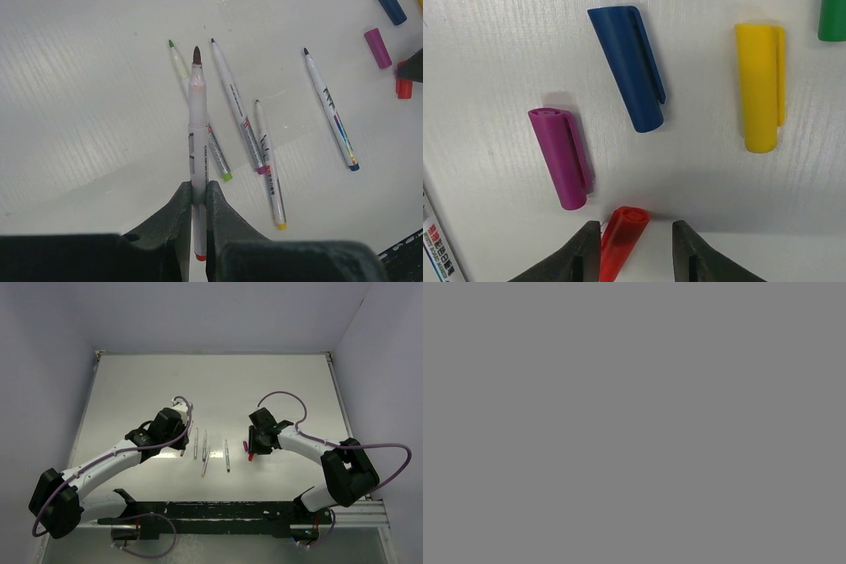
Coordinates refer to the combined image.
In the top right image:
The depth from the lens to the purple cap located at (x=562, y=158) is 13 cm.
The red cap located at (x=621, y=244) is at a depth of 15 cm.
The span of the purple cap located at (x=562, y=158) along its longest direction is 4 cm.
